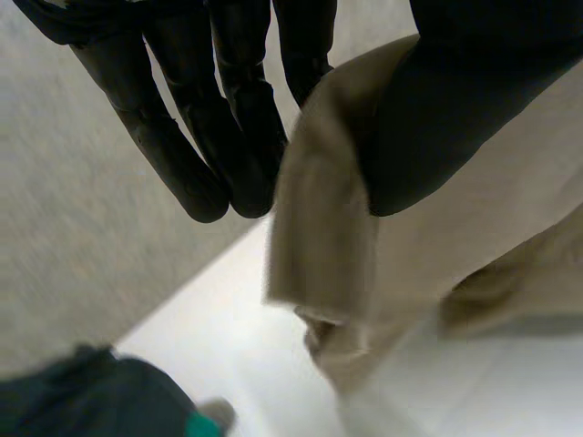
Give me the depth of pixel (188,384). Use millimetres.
451

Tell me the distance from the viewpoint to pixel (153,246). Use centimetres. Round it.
66

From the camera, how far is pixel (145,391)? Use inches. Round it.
12

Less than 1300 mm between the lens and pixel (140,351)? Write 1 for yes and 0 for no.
1

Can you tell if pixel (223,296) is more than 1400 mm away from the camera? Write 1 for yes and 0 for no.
0

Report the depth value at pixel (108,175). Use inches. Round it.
24

